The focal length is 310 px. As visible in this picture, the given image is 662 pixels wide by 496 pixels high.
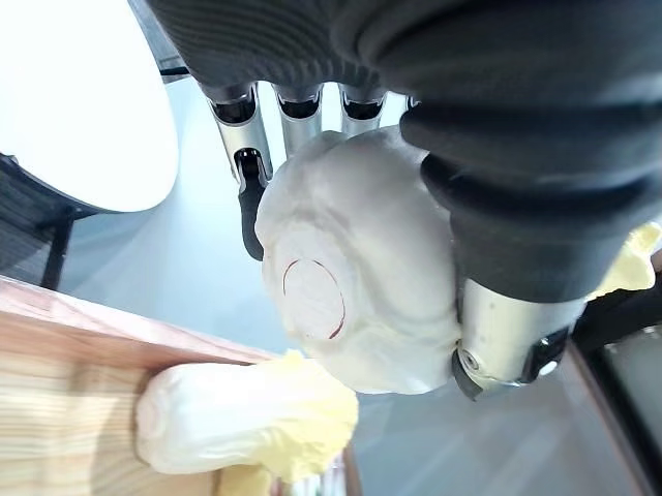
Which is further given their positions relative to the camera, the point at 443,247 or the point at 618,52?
the point at 443,247

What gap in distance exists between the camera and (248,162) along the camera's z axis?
5.16 inches

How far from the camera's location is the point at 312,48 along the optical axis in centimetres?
7.0

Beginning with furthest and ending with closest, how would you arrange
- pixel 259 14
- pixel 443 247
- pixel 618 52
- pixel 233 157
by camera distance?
pixel 233 157, pixel 443 247, pixel 259 14, pixel 618 52

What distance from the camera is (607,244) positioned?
0.197 ft

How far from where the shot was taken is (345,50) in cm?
6.3

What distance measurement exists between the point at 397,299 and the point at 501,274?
0.03 meters

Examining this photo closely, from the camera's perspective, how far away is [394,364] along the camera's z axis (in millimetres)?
92

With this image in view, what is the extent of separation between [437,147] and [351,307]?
0.168ft

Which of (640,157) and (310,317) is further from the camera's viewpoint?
(310,317)

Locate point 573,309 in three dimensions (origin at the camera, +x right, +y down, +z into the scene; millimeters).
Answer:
(53, 12, 70)

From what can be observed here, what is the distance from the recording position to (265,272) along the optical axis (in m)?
0.11

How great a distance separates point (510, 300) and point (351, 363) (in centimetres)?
4.9

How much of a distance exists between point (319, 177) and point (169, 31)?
0.165ft

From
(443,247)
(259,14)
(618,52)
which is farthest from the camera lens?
(443,247)

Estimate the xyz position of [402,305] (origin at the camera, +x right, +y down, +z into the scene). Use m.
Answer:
(0.018, 0.014, 0.089)

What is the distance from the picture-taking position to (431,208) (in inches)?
3.40

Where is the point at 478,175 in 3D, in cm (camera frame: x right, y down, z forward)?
(2.7, -1.6, 6.1)

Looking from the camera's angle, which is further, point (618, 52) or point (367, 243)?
point (367, 243)

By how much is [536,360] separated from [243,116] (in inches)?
4.77

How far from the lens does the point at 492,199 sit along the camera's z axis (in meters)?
0.06

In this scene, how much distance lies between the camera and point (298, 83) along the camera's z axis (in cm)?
8.5

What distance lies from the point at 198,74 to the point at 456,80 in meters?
0.07
